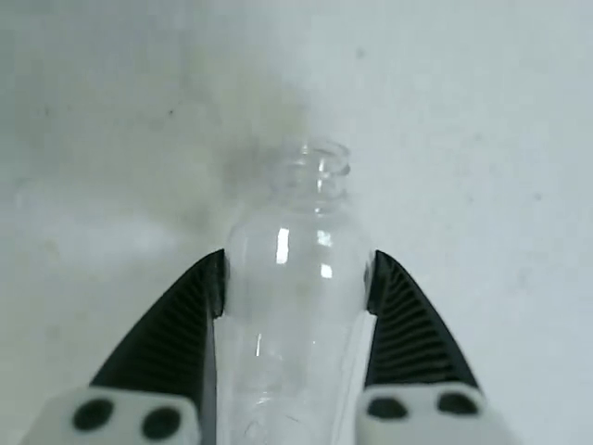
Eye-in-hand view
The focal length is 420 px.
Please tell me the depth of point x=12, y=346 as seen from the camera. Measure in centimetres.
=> 15.0 cm
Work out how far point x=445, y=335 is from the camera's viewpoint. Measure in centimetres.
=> 9.8 cm
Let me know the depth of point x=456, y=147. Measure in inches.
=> 5.2 in
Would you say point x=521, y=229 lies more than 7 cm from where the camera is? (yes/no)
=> yes
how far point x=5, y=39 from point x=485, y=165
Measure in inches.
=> 5.8 in
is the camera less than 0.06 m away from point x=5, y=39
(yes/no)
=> no
